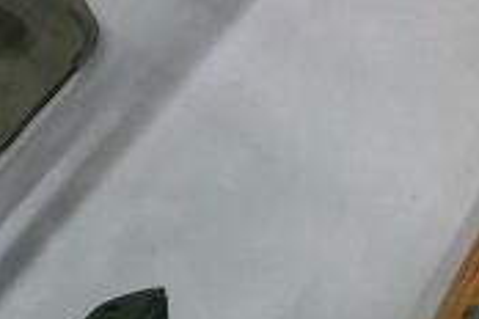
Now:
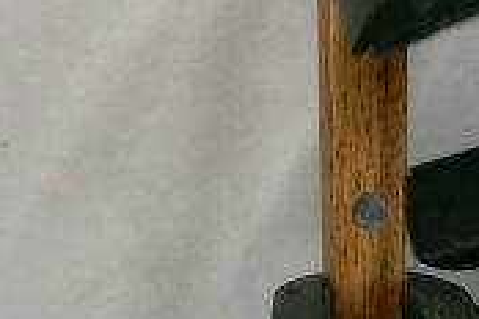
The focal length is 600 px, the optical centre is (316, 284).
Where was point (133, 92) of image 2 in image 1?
out of view
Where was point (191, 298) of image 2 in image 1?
out of view
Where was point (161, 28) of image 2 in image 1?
out of view
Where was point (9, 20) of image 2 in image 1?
out of view
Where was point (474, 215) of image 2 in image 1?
moved
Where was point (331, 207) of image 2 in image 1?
moved
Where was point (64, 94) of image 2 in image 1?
out of view
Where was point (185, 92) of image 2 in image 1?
out of view
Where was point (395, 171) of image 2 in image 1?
moved
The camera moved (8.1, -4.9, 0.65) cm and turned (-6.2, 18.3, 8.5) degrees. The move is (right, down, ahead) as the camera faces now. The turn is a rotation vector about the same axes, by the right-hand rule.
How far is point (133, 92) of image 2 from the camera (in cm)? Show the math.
In image 1: out of view, so can't triangulate
Depth ≈ 15.6 cm
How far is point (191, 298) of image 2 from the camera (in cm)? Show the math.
In image 1: out of view, so can't triangulate
Depth ≈ 15.0 cm
